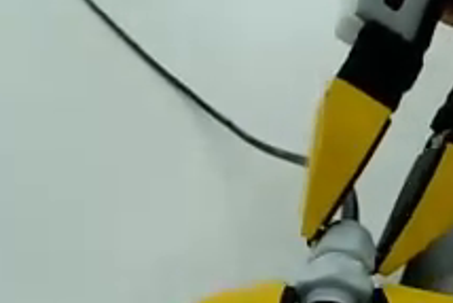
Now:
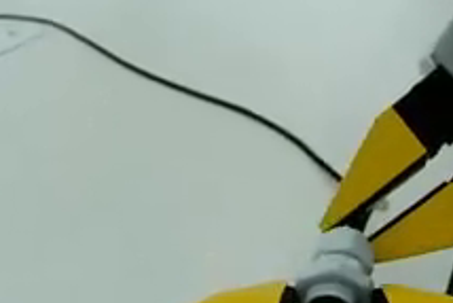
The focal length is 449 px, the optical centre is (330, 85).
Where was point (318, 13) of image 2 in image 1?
out of view
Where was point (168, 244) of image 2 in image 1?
[123, 181]
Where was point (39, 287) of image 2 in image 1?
out of view
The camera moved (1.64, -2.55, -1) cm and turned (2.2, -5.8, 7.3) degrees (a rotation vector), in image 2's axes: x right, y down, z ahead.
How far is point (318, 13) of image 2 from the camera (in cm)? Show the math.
Same point in image 1: out of view, so can't triangulate
Depth by eye ≈ 75.2 cm
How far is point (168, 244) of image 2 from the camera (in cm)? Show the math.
Same point in image 1: (123, 181)
Lens distortion: too large to triangulate
Depth by eye ≈ 31.3 cm
